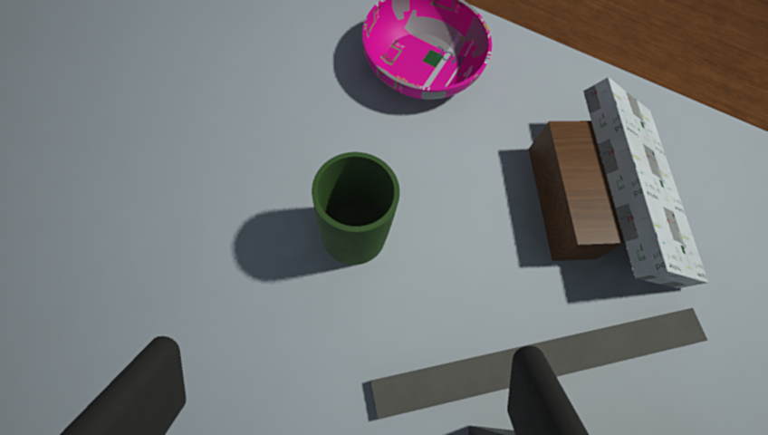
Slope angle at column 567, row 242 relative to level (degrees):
90
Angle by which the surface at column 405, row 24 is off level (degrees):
38
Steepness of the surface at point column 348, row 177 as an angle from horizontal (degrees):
89
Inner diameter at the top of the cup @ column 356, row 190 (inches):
2.0
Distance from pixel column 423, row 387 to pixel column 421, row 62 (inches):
11.6
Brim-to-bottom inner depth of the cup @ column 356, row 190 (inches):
3.1
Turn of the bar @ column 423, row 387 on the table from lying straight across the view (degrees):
12
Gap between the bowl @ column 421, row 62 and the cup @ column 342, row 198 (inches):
4.0
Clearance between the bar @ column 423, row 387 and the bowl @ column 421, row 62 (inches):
8.5
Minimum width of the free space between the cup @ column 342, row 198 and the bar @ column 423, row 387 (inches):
3.4
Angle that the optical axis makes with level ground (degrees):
68
